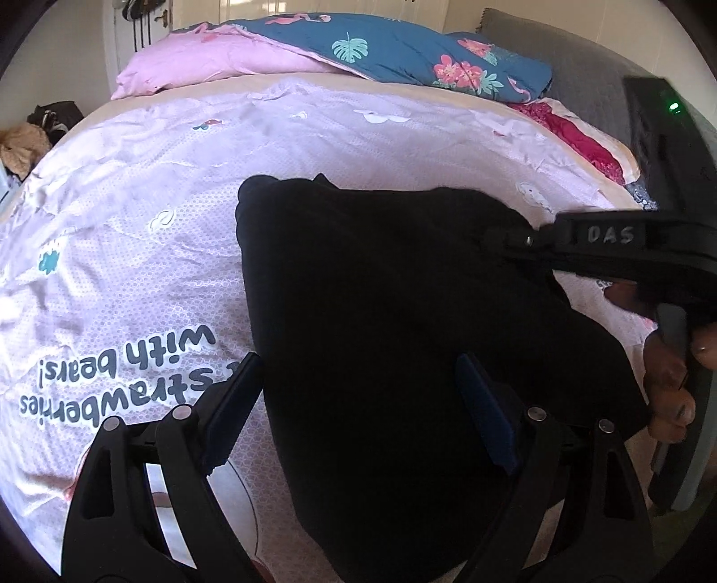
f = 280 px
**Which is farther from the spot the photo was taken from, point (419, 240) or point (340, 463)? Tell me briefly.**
point (419, 240)

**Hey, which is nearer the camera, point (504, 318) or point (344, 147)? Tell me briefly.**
Point (504, 318) sits closer.

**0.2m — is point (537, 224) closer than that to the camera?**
nope

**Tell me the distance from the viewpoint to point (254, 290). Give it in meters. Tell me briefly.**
Maybe 0.135m.

